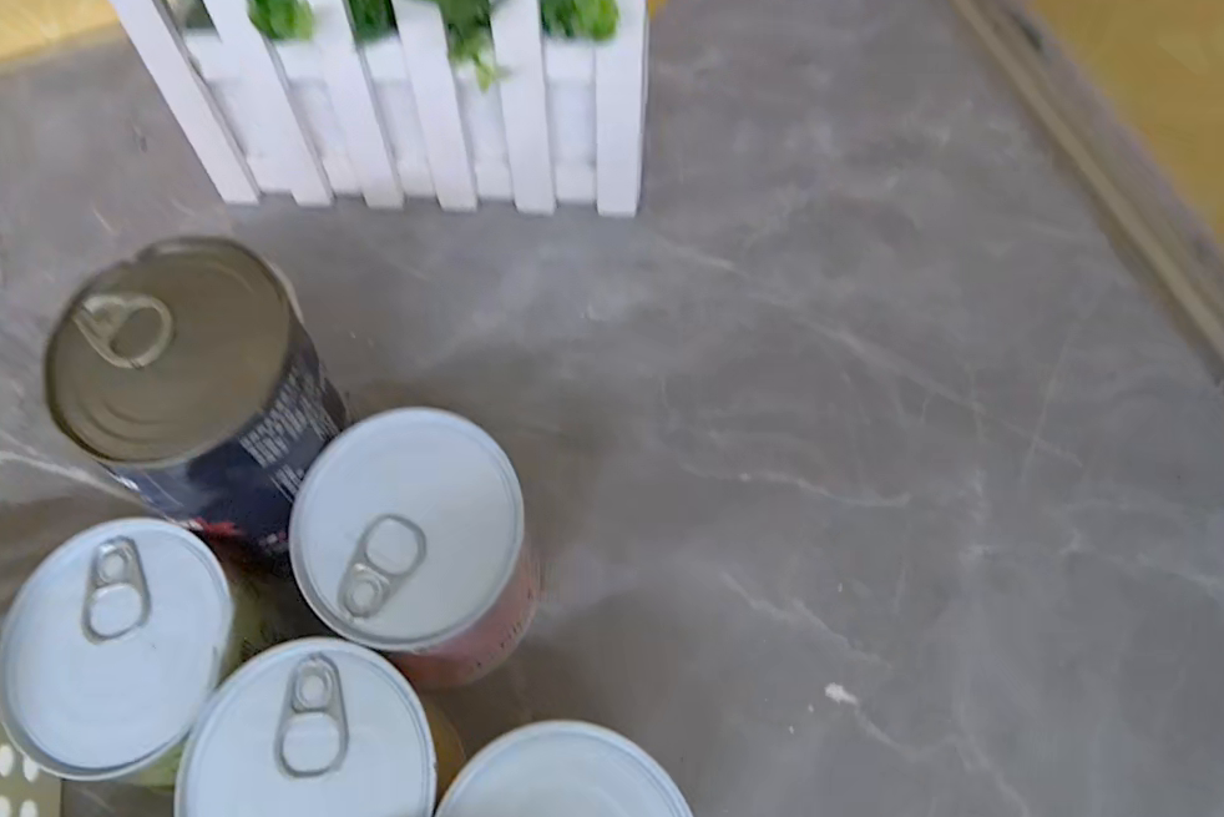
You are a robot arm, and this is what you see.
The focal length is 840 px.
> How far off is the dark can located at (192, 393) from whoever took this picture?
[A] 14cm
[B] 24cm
[B] 24cm
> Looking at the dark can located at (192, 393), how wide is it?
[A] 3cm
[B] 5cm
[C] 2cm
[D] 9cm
[D] 9cm
